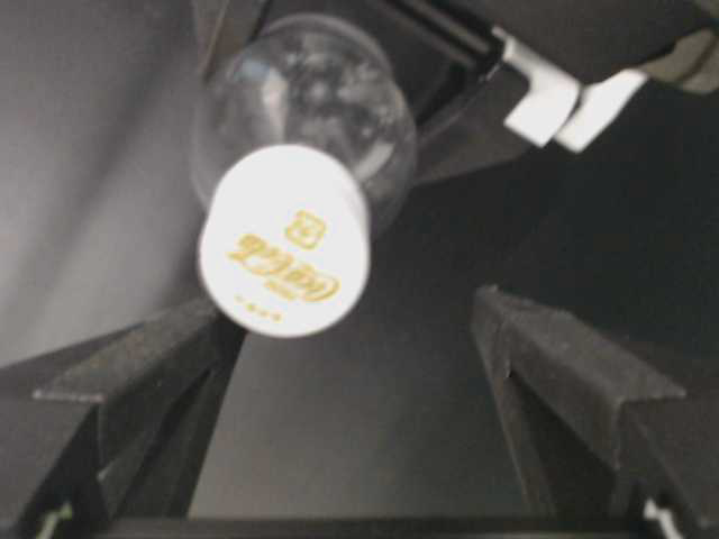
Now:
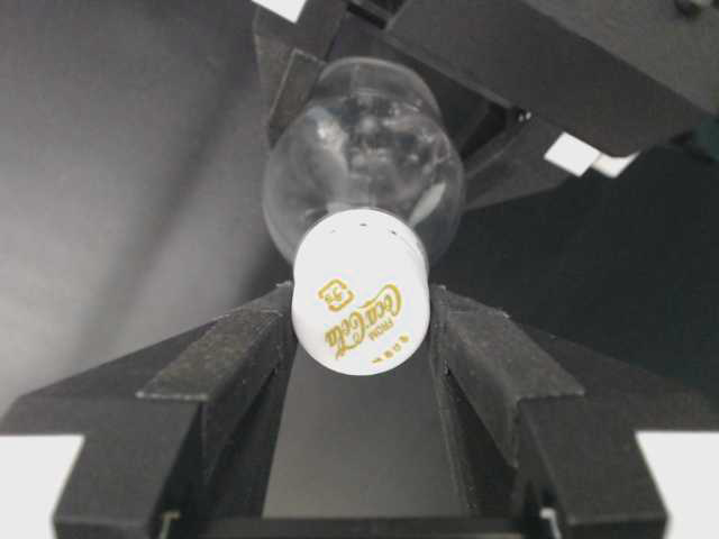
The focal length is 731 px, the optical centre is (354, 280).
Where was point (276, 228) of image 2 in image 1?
[201, 175]
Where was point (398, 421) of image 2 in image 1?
[341, 416]
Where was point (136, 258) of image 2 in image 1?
[60, 228]
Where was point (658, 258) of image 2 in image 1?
[619, 249]
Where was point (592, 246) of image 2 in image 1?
[551, 233]
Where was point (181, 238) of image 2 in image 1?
[110, 207]
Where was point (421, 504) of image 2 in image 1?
[363, 506]
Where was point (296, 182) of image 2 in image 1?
[223, 121]
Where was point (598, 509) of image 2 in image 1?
on the gripper
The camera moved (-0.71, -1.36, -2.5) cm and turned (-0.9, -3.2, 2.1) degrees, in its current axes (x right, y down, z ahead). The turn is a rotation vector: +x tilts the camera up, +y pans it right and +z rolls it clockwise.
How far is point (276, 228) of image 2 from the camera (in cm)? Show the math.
Match in image 1: (201, 175)
Lens distortion: small
Without the rotation = (201, 175) rotated by (0.9, 3.2, -2.1) degrees = (239, 169)
Shift in y = 169 − 228 = -59 px
Pixels from centre = 169 − 280 = -111 px
Depth = (focal length × move down − pixels from centre × move ahead) / shift = (731 × (-1.36) − (-111) × (-2.5)) / (-59) = (-994.16 − 277.5) / (-59) = -1271.66 / (-59) = 21.6 cm
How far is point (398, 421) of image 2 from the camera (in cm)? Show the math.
Match in image 1: (341, 416)
Lens distortion: small
Without the rotation = (341, 416) rotated by (0.9, 3.2, -2.1) degrees = (387, 404)
Shift in y = 404 − 421 = -17 px
Pixels from centre = 404 − 280 = 124 px
Depth = (focal length × move down − pixels from centre × move ahead) / shift = (731 × (-1.36) − 124 × (-2.5)) / (-17) = (-994.16 − (-310)) / (-17) = -684.16 / (-17) = 40.2 cm
